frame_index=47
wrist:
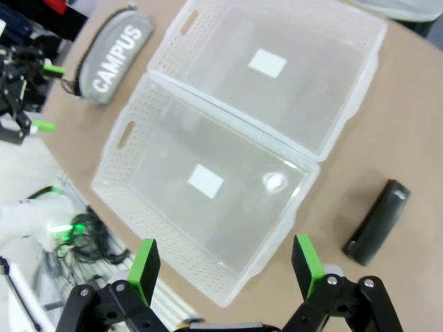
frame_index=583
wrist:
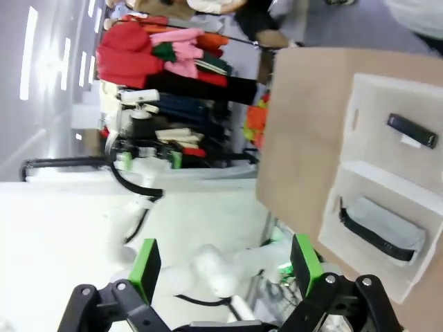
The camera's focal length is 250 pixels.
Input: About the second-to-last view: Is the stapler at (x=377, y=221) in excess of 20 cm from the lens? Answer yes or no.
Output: Yes.
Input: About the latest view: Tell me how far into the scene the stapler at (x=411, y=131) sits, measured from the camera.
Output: 39.8 cm.
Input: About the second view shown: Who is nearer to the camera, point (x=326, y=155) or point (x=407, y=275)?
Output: Point (x=407, y=275).
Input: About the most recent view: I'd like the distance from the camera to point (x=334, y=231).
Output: 60.2 cm.
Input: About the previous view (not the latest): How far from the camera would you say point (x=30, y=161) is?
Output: 139.0 cm.
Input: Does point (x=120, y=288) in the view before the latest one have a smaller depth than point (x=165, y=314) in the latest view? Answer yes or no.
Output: Yes.
